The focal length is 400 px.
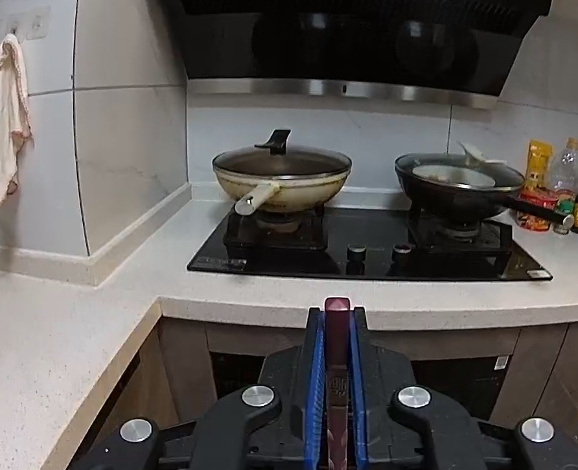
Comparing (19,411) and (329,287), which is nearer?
(19,411)

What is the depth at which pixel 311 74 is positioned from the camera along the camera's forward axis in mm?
1005

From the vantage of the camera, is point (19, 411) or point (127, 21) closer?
point (19, 411)

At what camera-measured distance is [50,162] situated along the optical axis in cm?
62.1

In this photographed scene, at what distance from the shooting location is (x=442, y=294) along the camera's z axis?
2.241ft

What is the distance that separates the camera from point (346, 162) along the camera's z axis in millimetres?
902

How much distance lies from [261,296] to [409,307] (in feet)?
0.839

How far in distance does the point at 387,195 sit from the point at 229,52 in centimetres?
61.5

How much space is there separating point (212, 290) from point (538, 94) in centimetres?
110.1

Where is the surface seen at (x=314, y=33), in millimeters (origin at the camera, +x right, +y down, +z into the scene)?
(54, -501, 903)

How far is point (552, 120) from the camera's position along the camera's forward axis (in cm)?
103.3

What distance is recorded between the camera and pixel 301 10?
2.811 ft

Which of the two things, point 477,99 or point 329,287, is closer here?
point 329,287

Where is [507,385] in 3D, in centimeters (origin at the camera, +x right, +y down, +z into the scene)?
(45.0, 32.6, 70.7)

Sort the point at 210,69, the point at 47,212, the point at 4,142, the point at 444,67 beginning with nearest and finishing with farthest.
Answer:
the point at 4,142 → the point at 47,212 → the point at 444,67 → the point at 210,69

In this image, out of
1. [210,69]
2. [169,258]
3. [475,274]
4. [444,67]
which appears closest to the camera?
[475,274]

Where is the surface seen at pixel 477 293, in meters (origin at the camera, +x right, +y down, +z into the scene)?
(0.349, 0.114, 0.682)

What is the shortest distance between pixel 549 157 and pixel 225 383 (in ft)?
3.685

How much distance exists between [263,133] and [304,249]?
45.2 cm

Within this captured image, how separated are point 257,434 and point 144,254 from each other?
32.55 inches

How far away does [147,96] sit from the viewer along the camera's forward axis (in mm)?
867

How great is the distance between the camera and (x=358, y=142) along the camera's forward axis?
1126 mm

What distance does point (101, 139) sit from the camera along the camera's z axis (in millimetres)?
692
